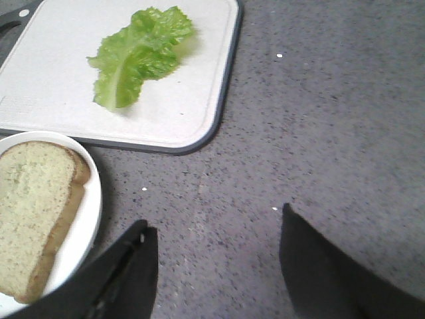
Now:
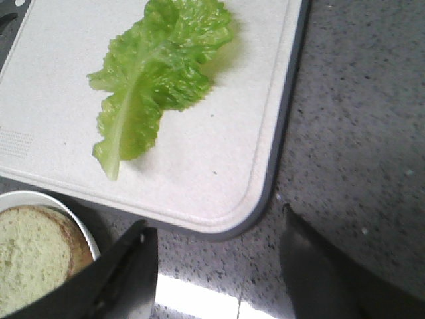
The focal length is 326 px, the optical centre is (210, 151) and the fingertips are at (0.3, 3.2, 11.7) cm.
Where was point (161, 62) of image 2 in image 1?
[145, 46]
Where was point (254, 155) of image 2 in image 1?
[207, 102]
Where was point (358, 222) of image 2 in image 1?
[271, 135]
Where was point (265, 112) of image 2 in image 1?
[214, 79]
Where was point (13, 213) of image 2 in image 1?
[23, 146]
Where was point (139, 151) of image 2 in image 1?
[127, 103]
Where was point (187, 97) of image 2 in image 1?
[161, 71]
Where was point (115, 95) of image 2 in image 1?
[108, 69]
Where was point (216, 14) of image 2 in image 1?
[182, 21]
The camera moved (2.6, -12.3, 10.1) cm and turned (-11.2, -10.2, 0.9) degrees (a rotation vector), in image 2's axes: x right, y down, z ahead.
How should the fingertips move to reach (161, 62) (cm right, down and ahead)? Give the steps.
In image 1: (145, 46)
Lens distortion: small
Corrected for the turn = (145, 46) rotated by (11.2, 10.2, -0.9) degrees = (199, -26)
Disparity in y = -26 - 62 = -88 px
Pixels from centre = -26 - 151 = -177 px
Depth = (focal length * move down - pixels from centre * move ahead) / disparity = (326 * (-12.3) - (-177) * 10.1) / (-88) = (-4009.8 - (-1787.7)) / (-88) = -2222.1 / (-88) = 25.3 cm
Right of the camera = (x - centre x) * depth / focal length = (161 - 210) * 25.3 / 326 = -3.8 cm
Down from the camera = (y - centre y) * depth / focal length = (62 - 151) * 25.3 / 326 = -6.9 cm
From the fingertips = (right, down, depth) - fingertips = (-3.8, -6.9, 25.3) - (0.3, 3.2, 11.7) = (-4.1, -10.1, 13.6) cm
Would closing now pinch that exact spot? no
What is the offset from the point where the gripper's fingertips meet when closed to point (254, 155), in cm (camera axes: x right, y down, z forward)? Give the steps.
In image 1: (207, 102)
Lens distortion: small
Corrected for the turn = (207, 102) rotated by (11.2, 10.2, -0.9) degrees = (266, 32)
Disparity in y = 32 - 155 = -123 px
Pixels from centre = 32 - 151 = -119 px
Depth = (focal length * move down - pixels from centre * move ahead) / disparity = (326 * (-12.3) - (-119) * 10.1) / (-123) = (-4009.8 - (-1201.9)) / (-123) = -2807.9 / (-123) = 22.8 cm
Right of the camera = (x - centre x) * depth / focal length = (254 - 210) * 22.8 / 326 = 3.1 cm
Down from the camera = (y - centre y) * depth / focal length = (155 - 151) * 22.8 / 326 = 0.3 cm
From the fingertips = (right, down, depth) - fingertips = (3.1, 0.3, 22.8) - (0.3, 3.2, 11.7) = (2.8, -2.9, 11.1) cm
Would closing now pinch that exact spot? no
